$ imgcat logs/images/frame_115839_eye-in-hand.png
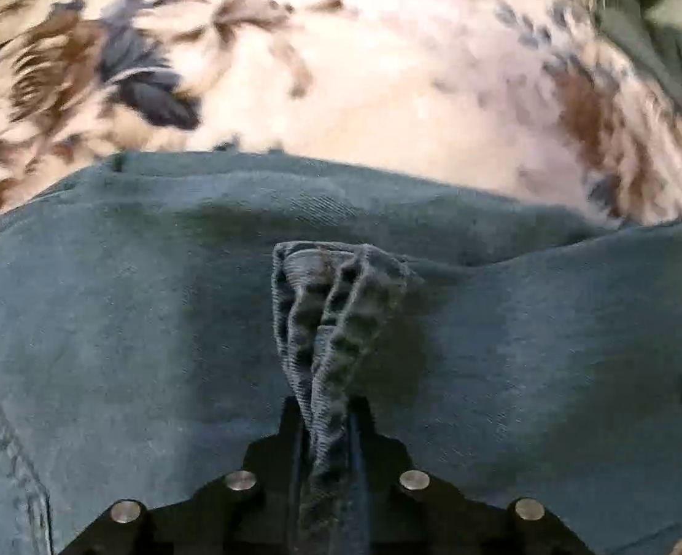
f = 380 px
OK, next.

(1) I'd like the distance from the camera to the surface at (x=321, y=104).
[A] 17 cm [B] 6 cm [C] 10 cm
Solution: [A] 17 cm
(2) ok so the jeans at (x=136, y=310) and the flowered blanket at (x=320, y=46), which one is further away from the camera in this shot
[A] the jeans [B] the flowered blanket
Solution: [B] the flowered blanket
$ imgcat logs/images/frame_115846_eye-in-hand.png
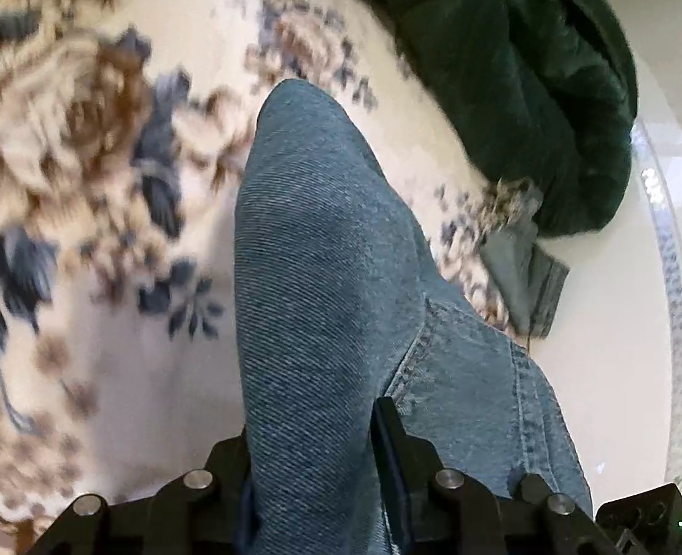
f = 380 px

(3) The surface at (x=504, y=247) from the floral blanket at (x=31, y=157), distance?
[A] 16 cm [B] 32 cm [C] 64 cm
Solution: [C] 64 cm
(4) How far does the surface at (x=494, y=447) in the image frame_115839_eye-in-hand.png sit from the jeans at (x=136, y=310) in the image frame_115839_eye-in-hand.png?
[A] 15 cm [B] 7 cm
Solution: [A] 15 cm
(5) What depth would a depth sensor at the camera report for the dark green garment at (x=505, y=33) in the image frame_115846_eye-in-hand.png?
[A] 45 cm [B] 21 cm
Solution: [A] 45 cm
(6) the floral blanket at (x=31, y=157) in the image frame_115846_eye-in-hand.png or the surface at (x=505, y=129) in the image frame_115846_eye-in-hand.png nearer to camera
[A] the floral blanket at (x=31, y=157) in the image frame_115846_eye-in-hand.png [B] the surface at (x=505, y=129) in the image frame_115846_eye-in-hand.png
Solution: [A] the floral blanket at (x=31, y=157) in the image frame_115846_eye-in-hand.png
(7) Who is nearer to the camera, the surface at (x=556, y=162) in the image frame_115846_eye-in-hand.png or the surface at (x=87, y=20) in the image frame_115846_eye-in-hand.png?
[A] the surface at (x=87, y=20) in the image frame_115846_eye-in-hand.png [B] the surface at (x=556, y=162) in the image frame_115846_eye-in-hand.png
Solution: [A] the surface at (x=87, y=20) in the image frame_115846_eye-in-hand.png
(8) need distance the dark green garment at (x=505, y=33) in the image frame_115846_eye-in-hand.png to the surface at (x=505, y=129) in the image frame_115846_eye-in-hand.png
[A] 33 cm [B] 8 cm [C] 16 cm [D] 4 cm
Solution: [C] 16 cm
